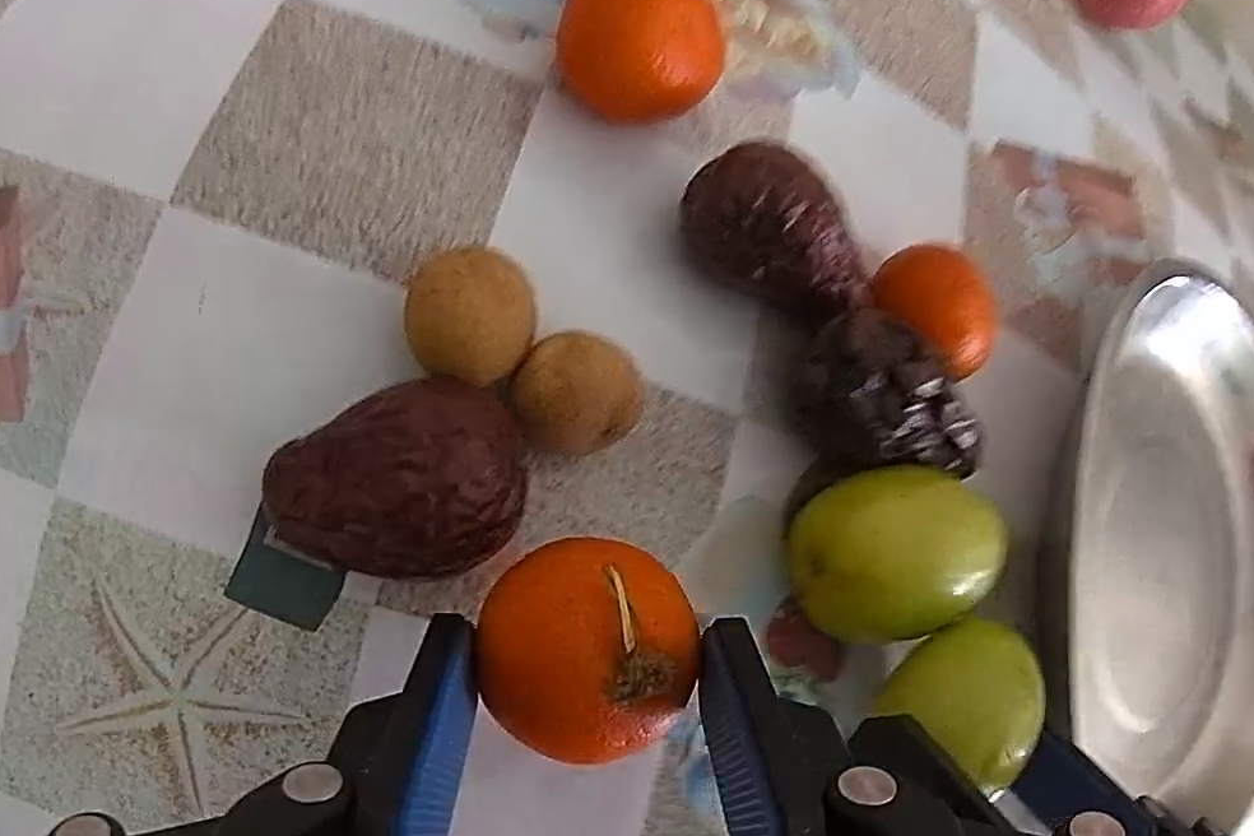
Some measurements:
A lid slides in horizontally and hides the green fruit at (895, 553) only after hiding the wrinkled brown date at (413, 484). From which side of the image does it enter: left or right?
Left.
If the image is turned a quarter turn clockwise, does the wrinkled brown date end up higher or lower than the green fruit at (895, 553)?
Higher.
